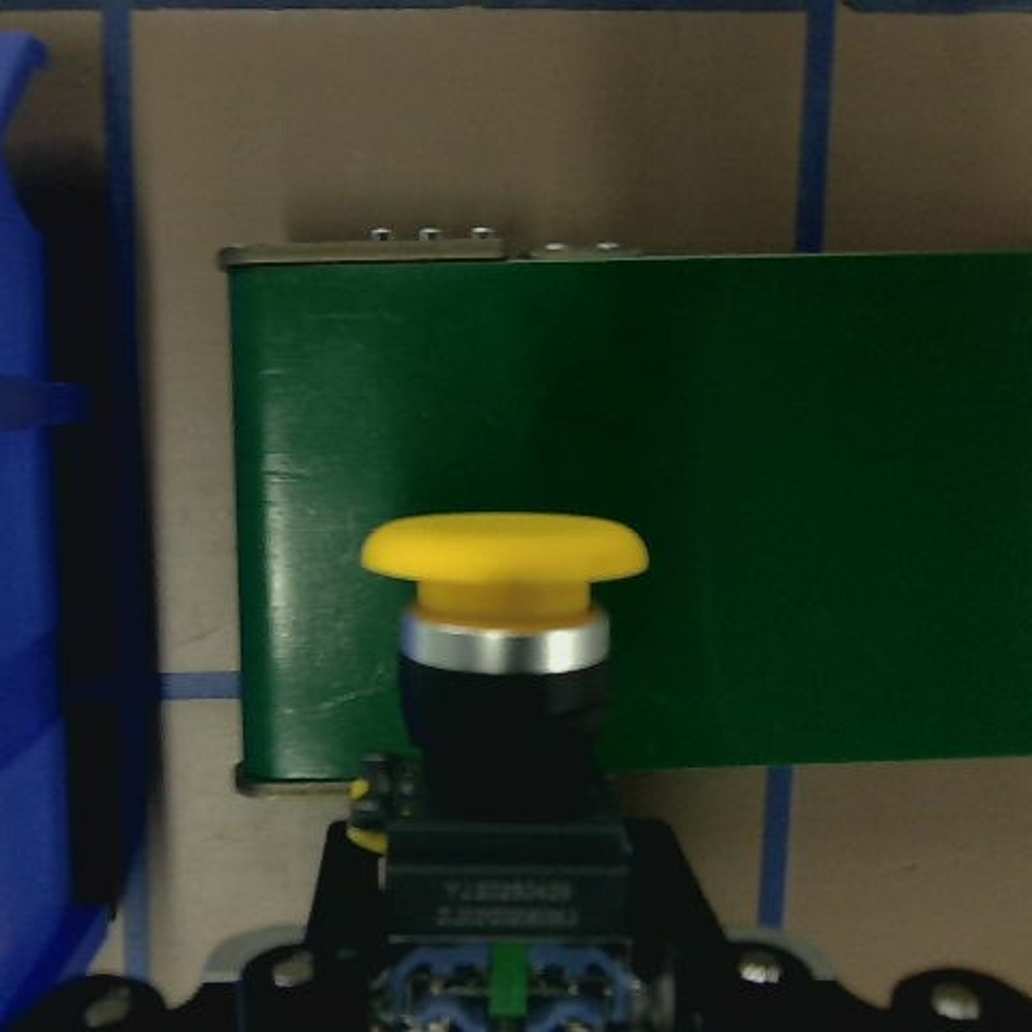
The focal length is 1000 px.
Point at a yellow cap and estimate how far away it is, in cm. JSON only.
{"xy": [489, 568], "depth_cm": 13.8}
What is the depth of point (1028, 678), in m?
0.30
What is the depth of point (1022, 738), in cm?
29.8
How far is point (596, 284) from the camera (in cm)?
28.1
